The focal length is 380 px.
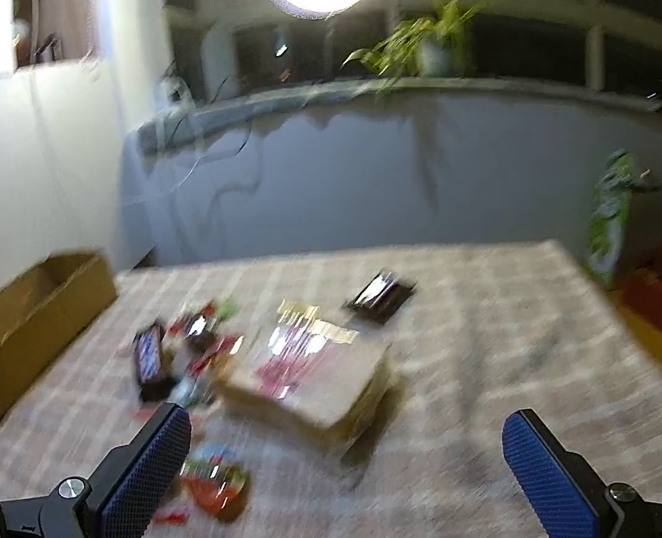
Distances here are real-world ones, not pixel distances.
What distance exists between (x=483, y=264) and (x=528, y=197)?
50.3 cm

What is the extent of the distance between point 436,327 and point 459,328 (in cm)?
2.0

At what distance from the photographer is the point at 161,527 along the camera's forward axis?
0.574 feet

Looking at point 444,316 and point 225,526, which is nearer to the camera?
point 225,526

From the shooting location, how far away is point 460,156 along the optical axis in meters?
0.773

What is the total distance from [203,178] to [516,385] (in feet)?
2.677

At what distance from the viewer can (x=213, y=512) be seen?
182mm

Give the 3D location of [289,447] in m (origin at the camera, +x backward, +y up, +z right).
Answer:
(-0.228, -0.116, -0.028)

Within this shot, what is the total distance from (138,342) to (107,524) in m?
0.284

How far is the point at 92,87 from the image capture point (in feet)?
2.200

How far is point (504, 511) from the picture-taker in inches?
6.41

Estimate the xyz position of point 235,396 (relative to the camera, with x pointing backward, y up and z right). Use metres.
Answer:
(-0.248, -0.088, -0.067)

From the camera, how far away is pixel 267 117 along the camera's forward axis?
2.564 feet

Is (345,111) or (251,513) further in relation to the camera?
(345,111)

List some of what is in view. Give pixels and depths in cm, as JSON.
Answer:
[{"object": "small dark bar", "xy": [382, 294], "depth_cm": 34.8}, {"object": "red packet", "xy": [216, 482], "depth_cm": 19.6}]

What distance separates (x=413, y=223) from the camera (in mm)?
858

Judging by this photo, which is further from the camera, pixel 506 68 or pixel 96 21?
pixel 506 68

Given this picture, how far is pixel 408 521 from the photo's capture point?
170 mm
